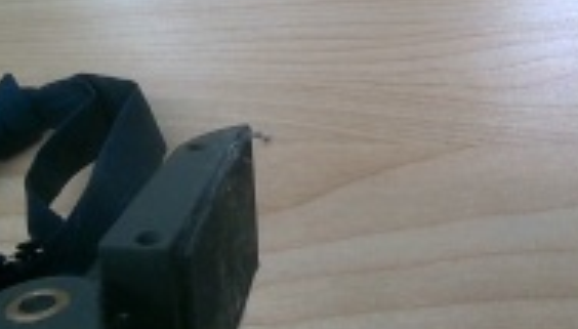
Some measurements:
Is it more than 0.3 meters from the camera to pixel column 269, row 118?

No

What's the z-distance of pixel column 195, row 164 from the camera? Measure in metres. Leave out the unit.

0.089

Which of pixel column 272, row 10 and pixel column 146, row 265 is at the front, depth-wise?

pixel column 146, row 265

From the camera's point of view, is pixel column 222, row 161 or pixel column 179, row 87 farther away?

pixel column 179, row 87

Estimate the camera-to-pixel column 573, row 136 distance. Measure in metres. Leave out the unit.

0.161

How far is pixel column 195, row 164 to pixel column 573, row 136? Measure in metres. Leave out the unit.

0.110

